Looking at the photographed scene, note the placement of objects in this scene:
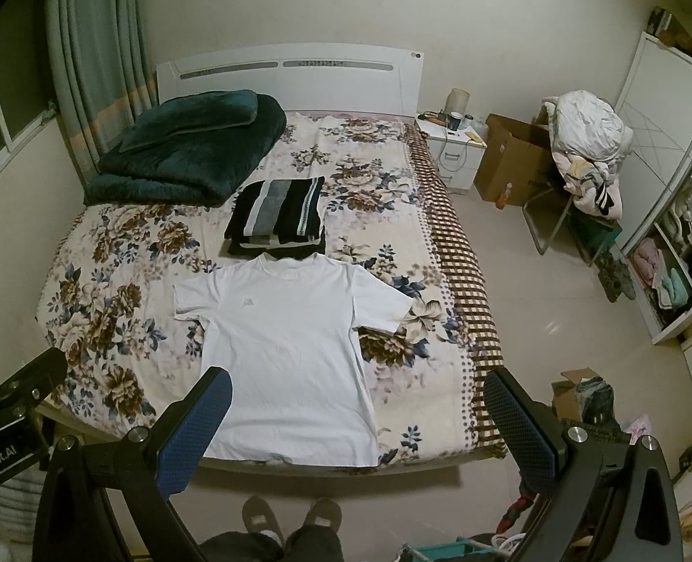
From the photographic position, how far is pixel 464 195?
1.999 meters

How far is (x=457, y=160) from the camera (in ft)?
5.663

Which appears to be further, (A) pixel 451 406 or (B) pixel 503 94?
(B) pixel 503 94

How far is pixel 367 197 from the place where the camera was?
2.797 feet

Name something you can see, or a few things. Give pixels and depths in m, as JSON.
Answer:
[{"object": "cardboard box", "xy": [510, 162], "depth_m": 1.685}, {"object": "white nightstand", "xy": [452, 146], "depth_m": 1.650}]

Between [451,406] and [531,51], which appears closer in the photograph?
[451,406]

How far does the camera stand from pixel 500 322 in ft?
4.470

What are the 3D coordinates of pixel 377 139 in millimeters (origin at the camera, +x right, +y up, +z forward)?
(161, 736, 1431)

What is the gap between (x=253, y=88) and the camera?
1.554 m

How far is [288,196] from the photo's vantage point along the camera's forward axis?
652mm

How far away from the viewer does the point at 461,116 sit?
1.619 metres

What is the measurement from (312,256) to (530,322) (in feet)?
4.259

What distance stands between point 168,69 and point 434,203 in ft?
6.348

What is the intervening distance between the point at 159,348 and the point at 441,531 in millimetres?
1128

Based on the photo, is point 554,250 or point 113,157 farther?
point 554,250

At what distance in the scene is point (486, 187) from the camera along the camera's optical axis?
1.924m

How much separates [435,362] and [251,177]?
1.031 meters

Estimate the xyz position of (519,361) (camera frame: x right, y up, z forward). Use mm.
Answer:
(827, -387, 1227)
